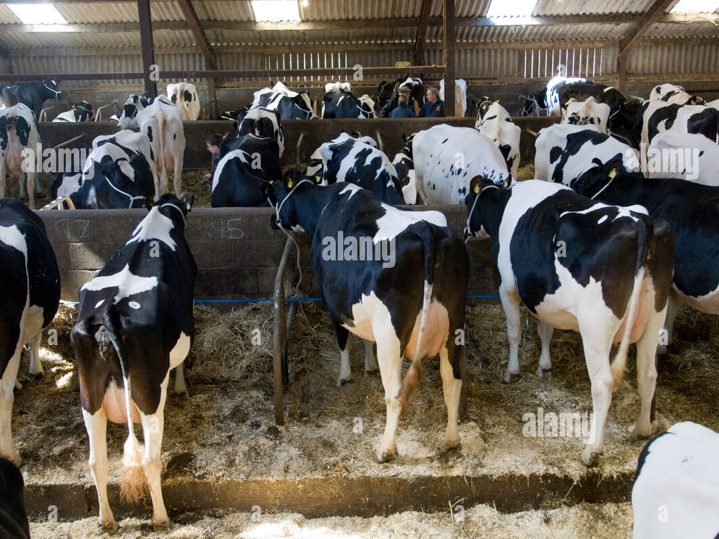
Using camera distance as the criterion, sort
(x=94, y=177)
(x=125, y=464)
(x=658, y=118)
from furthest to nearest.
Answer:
(x=658, y=118) → (x=94, y=177) → (x=125, y=464)

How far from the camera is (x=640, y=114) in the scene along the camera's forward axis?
1278 centimetres

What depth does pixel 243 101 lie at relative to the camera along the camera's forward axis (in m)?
19.0

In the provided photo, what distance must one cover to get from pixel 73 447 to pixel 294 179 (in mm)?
2829

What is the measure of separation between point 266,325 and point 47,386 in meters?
1.92

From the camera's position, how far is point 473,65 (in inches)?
870

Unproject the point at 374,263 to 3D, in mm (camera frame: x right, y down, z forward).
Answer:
(101, -40, 4654)

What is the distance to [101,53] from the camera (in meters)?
21.6

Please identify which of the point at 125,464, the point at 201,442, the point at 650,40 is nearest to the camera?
the point at 125,464

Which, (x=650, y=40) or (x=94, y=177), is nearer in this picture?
(x=94, y=177)

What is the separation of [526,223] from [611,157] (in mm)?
3480

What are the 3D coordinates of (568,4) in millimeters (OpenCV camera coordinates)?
(5603, -7121, 19039)

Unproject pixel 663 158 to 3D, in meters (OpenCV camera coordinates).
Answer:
(3.67, -1.34, 8.51)

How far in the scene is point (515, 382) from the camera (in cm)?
587

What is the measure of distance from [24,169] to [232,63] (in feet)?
36.7

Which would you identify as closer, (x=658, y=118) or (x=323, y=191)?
(x=323, y=191)

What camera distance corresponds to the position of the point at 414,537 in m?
4.29

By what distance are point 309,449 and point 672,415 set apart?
2758mm

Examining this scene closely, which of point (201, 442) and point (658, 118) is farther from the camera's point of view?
point (658, 118)

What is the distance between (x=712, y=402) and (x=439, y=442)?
230 cm

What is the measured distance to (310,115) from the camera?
1463 centimetres

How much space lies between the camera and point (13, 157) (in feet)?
35.2

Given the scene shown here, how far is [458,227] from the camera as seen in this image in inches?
263
